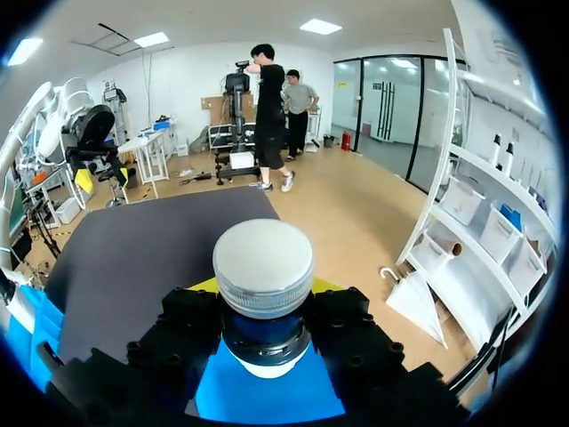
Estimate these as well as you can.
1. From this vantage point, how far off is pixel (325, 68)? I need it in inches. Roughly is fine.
Pixel (325, 68) sits about 140 inches away.
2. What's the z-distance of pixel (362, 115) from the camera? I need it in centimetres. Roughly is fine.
About 334 centimetres.
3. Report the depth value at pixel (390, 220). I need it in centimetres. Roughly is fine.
174 centimetres.
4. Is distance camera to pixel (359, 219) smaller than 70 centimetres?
No
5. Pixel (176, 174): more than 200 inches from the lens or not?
No
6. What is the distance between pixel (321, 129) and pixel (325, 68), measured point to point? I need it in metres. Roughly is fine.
Just about 1.64 metres.
